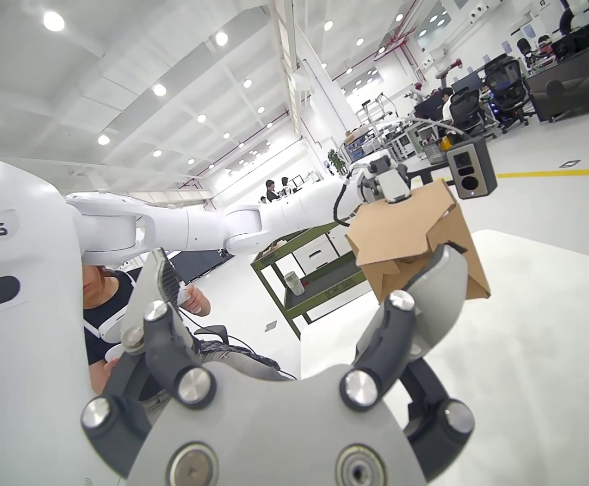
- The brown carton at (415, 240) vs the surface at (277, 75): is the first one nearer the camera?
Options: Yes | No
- Yes
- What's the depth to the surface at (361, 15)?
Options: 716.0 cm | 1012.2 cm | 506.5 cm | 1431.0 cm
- 506.5 cm
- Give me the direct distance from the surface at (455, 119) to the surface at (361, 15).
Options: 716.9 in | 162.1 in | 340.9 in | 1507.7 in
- 162.1 in
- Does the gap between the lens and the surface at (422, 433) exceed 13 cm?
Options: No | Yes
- No
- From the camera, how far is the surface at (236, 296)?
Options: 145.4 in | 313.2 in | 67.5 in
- 145.4 in
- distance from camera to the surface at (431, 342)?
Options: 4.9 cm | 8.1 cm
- 8.1 cm
